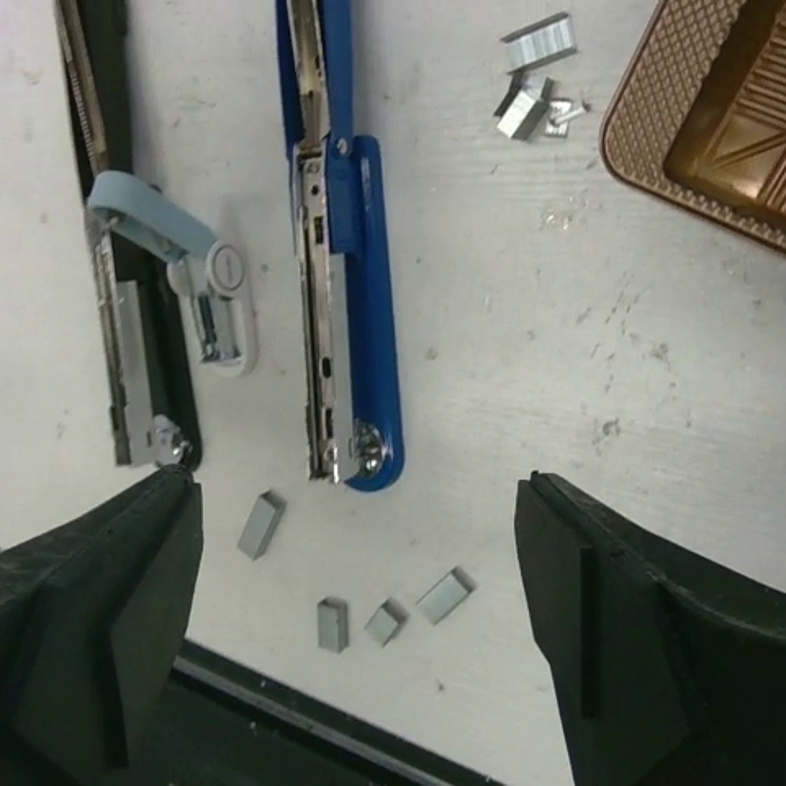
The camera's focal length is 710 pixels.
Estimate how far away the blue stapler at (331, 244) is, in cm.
29.5
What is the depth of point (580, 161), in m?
0.253
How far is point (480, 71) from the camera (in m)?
0.265
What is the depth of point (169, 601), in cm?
12.5
